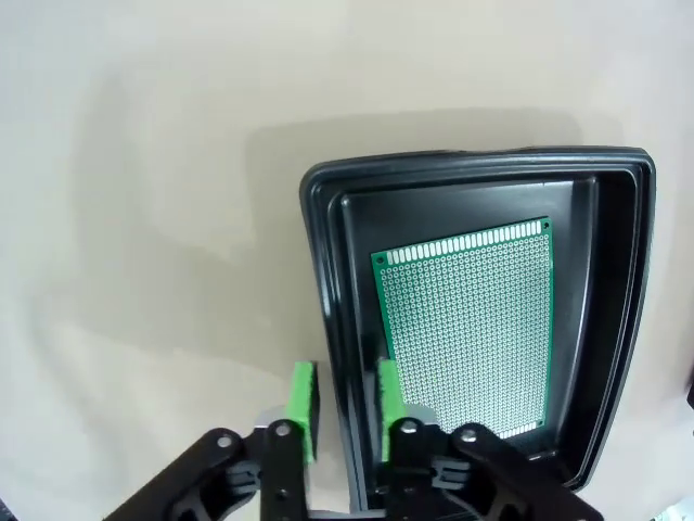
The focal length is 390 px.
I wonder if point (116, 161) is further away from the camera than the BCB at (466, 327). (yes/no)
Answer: no
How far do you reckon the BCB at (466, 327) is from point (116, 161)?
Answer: Somewhere around 16.6 centimetres.
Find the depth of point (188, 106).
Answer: The depth is 13.3 centimetres.
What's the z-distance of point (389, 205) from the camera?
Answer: Maybe 14.9 centimetres.
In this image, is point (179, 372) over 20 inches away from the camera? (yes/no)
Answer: no
